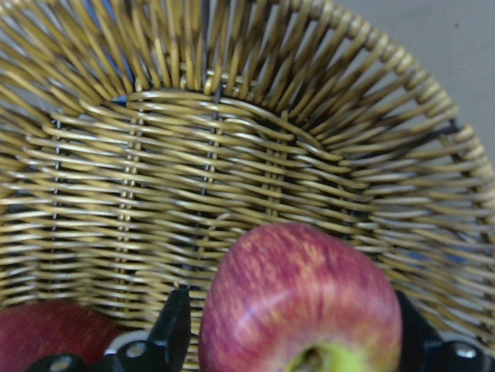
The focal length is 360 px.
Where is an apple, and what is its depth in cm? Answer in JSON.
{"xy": [298, 301], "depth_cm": 10.9}
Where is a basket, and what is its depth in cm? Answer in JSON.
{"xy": [171, 125], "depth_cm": 17.6}
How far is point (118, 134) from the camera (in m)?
0.18
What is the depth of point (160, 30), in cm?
15.5
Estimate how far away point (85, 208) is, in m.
0.18
